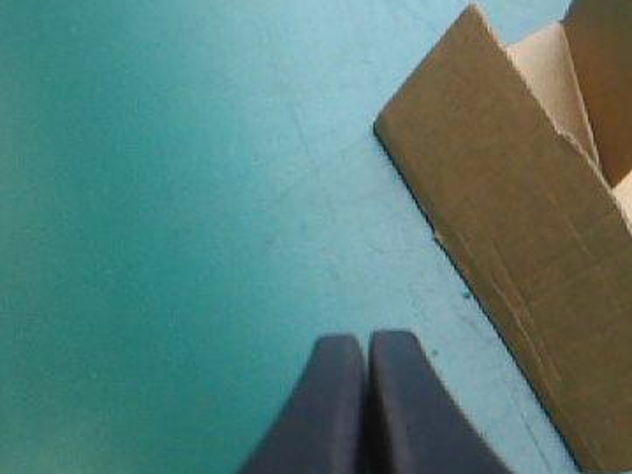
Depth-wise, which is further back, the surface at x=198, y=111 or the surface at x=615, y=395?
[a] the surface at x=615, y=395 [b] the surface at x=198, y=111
[b]
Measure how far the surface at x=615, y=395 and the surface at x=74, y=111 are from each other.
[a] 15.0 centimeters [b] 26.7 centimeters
[b]
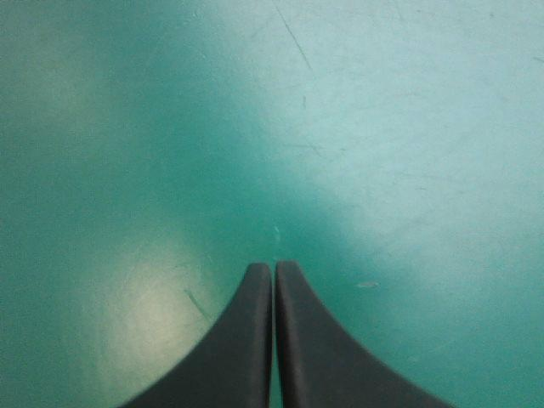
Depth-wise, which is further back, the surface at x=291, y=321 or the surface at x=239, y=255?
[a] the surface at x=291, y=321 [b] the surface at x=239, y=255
[b]
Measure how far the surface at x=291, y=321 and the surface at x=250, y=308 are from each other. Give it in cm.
1.0 centimeters.
